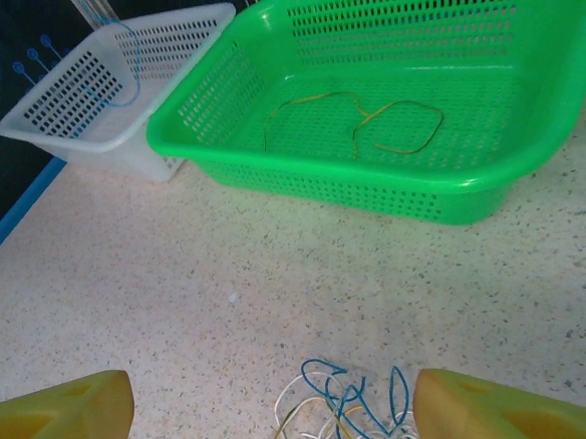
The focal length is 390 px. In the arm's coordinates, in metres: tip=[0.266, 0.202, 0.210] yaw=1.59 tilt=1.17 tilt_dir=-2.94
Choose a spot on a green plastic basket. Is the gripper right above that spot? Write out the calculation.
Green plastic basket: pixel (500, 64)
Going straight down, the gripper lands: below the picture
Error right in the picture ≈ 0.174 m
Error up in the picture ≈ 0.346 m
Picture right, in the arm's axes = (cos(yaw), sin(yaw)) = (cos(1.59), sin(1.59)) = (-0.019, 1.000)
Picture up, in the arm's axes = (-sin(yaw), cos(yaw)) = (-1.000, -0.019)
Move = error right * picture right + error up * picture up = 0.174 * (-0.019, 1.000) + 0.346 * (-1.000, -0.019) = (-0.349, 0.167) m
Target = tip + move = (0.266, 0.202) + (-0.349, 0.167) = (-0.083, 0.369) m
Length of the move = sqrt((-0.349)^2 + 0.167^2) = 0.387 m
Lined up (within 0.02 m)? 0.387 >= 0.02, so no
